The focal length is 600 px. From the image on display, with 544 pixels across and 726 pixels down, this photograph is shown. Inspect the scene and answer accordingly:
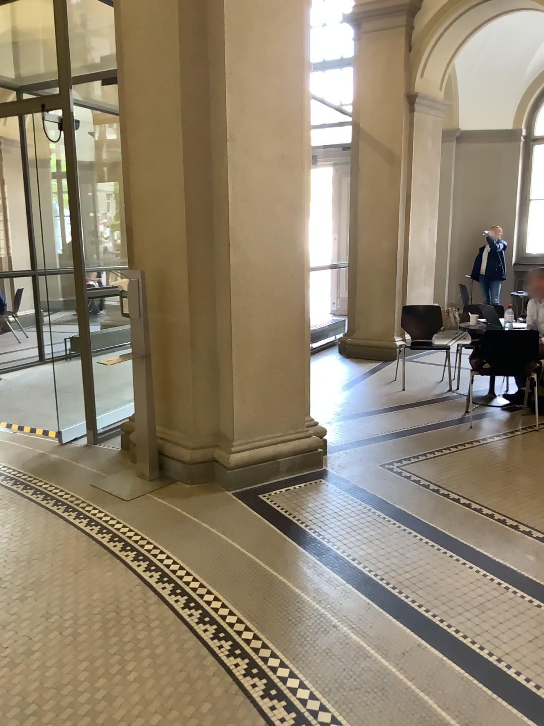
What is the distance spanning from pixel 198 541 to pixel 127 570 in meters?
0.40

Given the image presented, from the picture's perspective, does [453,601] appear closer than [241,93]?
Yes

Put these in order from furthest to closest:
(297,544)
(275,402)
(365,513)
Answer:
(275,402) → (365,513) → (297,544)

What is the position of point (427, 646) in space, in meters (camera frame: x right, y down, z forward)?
(0.59, 1.08, 2.29)

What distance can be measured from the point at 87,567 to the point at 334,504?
140 cm

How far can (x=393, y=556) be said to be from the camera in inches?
116

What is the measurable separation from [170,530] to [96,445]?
160 cm

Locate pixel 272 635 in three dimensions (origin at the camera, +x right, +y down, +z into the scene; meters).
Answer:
(0.00, 1.07, 2.36)

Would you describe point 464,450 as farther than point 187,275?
Yes

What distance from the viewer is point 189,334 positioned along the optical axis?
3812mm

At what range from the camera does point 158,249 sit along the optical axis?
3.82 metres

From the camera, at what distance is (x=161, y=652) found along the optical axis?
2.27m

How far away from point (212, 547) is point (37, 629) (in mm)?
904

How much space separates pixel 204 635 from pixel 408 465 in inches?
84.9

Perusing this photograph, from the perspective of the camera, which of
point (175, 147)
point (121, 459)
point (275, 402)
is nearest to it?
point (175, 147)

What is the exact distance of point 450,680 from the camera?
2.12m

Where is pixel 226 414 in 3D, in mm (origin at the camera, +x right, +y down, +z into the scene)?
(-291, 333, 3777)

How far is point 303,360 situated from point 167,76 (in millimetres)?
1911

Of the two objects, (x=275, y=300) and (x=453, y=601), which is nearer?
(x=453, y=601)

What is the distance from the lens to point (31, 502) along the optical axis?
3586 mm

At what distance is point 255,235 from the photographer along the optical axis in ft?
11.9

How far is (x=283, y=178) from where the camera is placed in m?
3.64

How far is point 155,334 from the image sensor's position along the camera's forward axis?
3.95m
